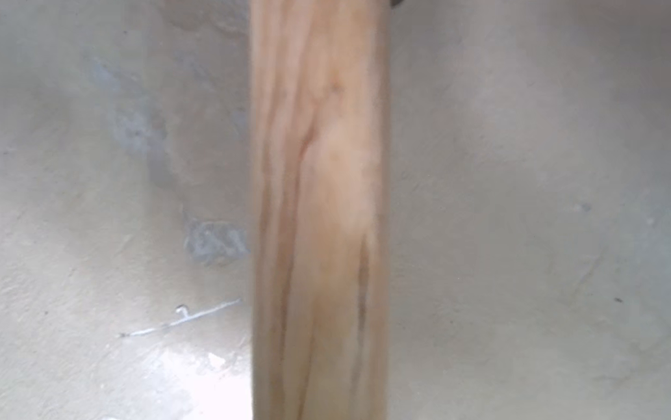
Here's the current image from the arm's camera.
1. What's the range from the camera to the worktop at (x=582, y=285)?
approx. 13 centimetres
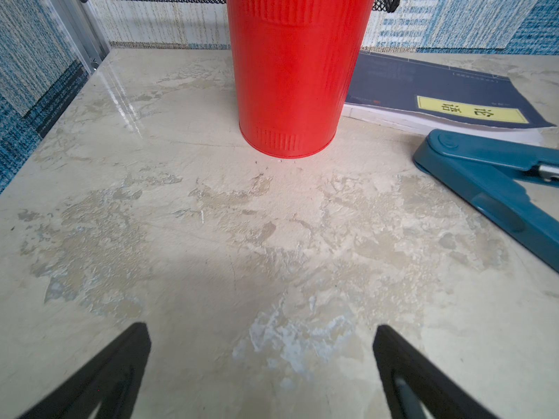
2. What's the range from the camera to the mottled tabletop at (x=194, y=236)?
approx. 17 centimetres
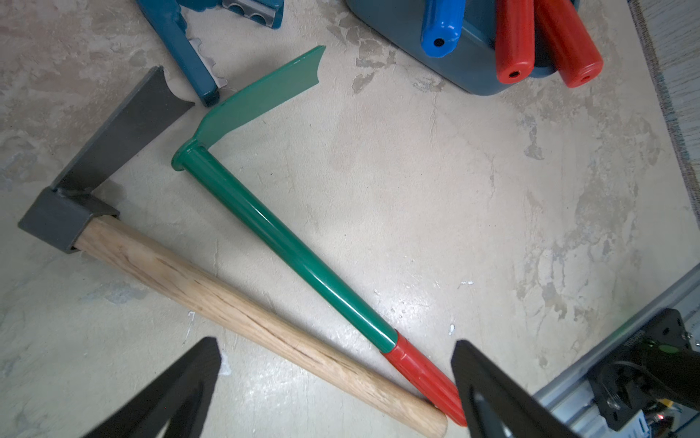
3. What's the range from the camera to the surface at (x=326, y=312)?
approx. 23 centimetres
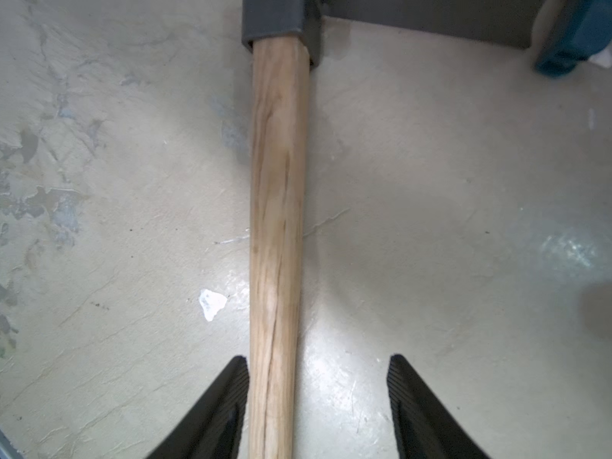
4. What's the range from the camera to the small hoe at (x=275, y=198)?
approx. 13 centimetres
